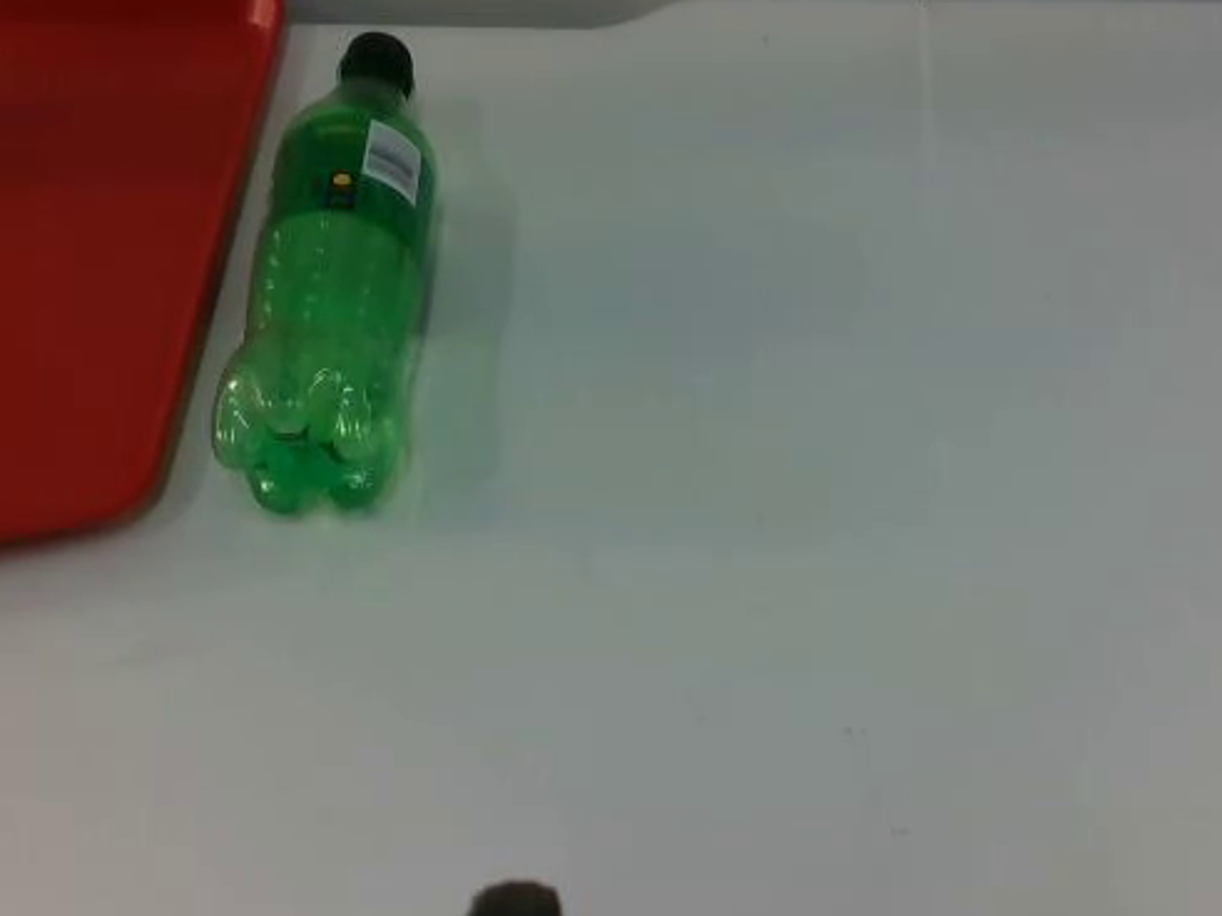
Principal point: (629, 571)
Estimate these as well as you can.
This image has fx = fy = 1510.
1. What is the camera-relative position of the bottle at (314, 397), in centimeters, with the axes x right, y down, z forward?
(-10.1, -5.6, 48.9)
